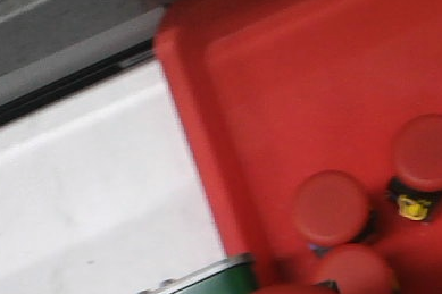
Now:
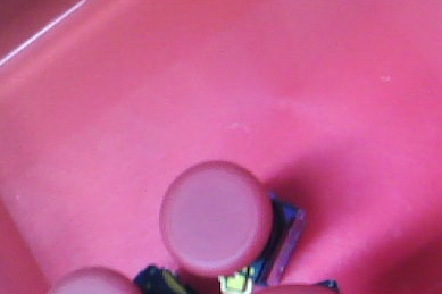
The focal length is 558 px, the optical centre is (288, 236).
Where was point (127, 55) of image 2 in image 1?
[342, 37]
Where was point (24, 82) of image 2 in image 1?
[258, 42]
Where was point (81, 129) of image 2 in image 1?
[295, 85]
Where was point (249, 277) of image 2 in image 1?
[425, 207]
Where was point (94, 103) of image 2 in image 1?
[309, 68]
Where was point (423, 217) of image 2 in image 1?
out of view
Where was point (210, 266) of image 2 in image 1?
[422, 183]
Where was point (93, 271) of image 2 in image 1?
[338, 172]
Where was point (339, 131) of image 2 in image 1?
out of view
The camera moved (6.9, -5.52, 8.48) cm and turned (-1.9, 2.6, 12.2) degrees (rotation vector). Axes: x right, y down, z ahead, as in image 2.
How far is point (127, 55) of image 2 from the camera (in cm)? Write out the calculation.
In image 1: (342, 37)
Lens distortion: small
Corrected for the turn = (342, 37) rotated by (1.9, -2.6, -12.2) degrees = (272, 12)
Disparity in x = 272 − 127 = 145 px
Pixels from centre = 272 − 288 = -16 px
Depth = (focal length × move right − pixels from centre × move ahead) / disparity = (558 × 6.9 − (-16) × 8.48) / 145 = (3850.2 − (-135.68)) / 145 = 3985.88 / 145 = 27.5 cm
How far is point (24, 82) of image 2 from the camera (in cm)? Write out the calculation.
In image 1: (258, 42)
Lens distortion: small
Corrected for the turn = (258, 42) rotated by (1.9, -2.6, -12.2) degrees = (189, 34)
Disparity in x = 189 − 24 = 165 px
Pixels from centre = 189 − 288 = -99 px
Depth = (focal length × move right − pixels from centre × move ahead) / disparity = (558 × 6.9 − (-99) × 8.48) / 165 = (3850.2 − (-839.52)) / 165 = 4689.72 / 165 = 28.4 cm
